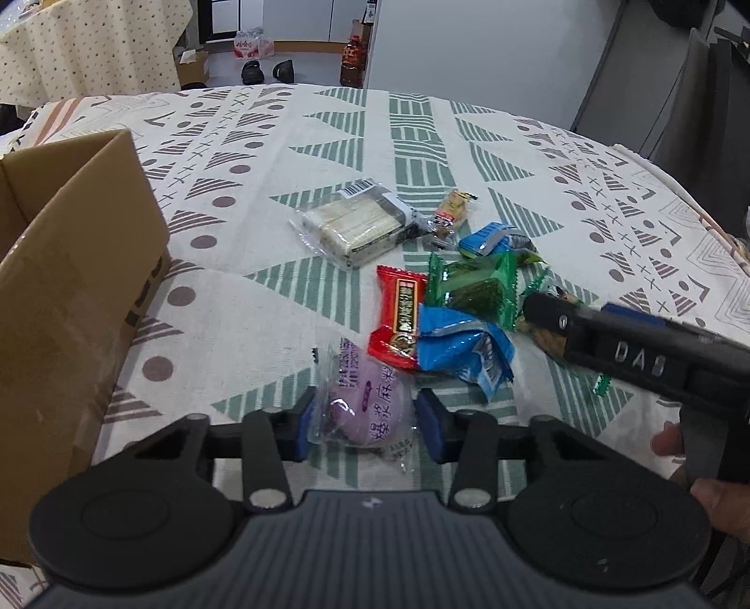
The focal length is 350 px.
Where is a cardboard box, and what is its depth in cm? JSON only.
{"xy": [84, 235], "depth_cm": 10.9}
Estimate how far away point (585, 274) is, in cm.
24.7
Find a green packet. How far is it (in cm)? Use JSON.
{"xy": [477, 286], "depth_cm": 18.4}
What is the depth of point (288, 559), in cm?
4.4
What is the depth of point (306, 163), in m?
0.288
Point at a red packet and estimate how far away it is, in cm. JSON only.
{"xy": [392, 343], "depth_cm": 17.9}
